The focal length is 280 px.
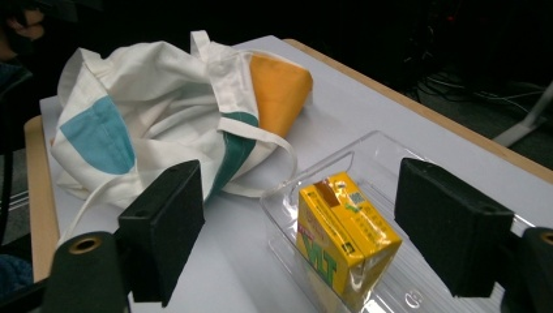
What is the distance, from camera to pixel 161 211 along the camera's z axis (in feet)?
0.220

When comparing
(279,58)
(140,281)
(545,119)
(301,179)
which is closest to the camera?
(140,281)

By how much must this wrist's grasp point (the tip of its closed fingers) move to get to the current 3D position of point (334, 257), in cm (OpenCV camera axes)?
(2.9, 5.9, 7.1)

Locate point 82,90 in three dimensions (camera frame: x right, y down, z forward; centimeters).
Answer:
(-23.1, -7.9, 33.7)

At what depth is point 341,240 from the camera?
17.4cm

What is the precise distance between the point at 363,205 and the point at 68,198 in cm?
35.5

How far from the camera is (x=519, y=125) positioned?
1.405m

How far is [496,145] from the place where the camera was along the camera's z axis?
417 mm

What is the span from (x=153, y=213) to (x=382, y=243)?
148 millimetres

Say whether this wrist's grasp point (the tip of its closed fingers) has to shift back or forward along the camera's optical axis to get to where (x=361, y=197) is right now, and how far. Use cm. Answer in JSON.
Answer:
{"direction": "forward", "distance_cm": 8.4}

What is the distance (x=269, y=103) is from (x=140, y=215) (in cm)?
32.4

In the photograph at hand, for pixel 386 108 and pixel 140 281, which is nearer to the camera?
pixel 140 281

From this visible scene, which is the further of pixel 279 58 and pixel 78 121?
pixel 279 58

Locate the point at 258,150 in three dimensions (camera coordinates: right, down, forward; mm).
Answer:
(-22, -7, 369)

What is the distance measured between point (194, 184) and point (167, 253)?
0.080 feet

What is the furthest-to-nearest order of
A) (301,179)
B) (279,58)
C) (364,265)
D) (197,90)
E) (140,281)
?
(197,90), (279,58), (301,179), (364,265), (140,281)

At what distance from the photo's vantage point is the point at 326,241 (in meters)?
0.186

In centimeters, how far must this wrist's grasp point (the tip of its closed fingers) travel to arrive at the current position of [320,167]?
16.2

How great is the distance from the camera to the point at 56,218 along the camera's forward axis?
1.121 feet

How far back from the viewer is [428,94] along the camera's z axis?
5.528ft

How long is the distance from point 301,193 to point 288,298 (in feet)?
0.395

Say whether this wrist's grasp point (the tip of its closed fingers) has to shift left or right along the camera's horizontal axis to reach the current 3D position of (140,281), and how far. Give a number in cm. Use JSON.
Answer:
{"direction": "left", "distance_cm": 4.1}

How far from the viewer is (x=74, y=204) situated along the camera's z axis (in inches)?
13.54

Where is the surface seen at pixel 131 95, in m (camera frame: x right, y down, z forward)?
(-0.205, -0.086, 0.399)

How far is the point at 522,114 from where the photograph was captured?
153.2 cm

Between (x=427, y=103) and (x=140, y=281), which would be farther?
(x=427, y=103)

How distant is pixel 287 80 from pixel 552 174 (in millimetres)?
365
